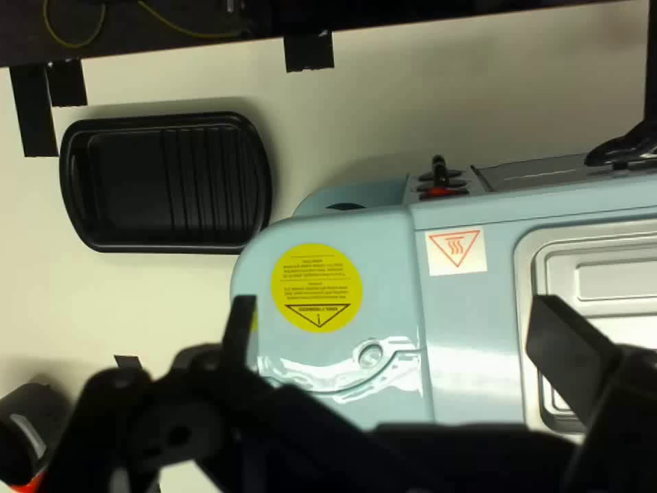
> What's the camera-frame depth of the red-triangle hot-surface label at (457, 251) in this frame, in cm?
32.8 centimeters
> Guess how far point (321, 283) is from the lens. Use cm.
34.8 centimeters
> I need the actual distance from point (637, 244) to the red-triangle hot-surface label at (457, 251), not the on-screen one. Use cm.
10.0 centimeters
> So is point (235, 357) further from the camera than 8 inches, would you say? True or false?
False
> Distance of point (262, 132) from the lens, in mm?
538 millimeters
